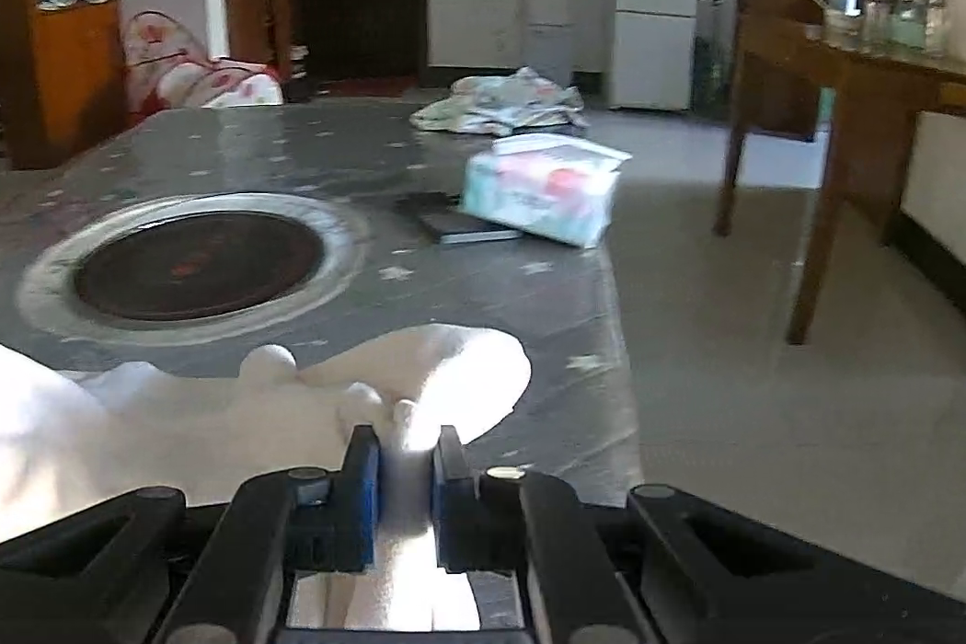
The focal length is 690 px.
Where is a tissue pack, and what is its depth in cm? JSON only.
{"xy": [541, 189], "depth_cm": 56.0}
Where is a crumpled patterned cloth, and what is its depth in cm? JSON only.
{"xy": [504, 106], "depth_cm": 94.6}
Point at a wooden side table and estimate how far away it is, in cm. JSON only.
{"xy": [891, 101], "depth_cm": 127.7}
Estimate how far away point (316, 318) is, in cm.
48.1
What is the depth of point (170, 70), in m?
3.486
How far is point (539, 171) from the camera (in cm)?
55.7
